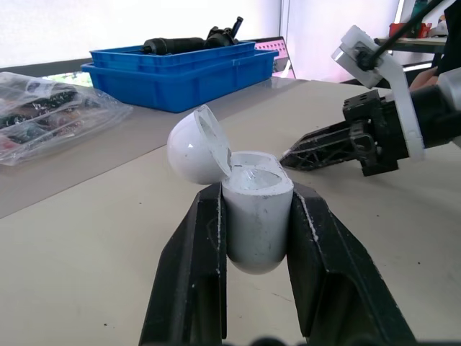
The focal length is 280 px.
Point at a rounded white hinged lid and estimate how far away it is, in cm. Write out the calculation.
Position in the image: (197, 145)
Endpoints: (181, 121), (217, 181)
Span in pixels = √((217 - 181)² + (181 - 121)²) = 70 px
Actual span ≈ 2.0 cm
Distance from the camera = focal length · actual span / span in pixels = 280 · 2.0 / 70 = 8.0 cm
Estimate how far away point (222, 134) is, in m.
0.098
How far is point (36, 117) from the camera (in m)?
0.317
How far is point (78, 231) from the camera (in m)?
0.193
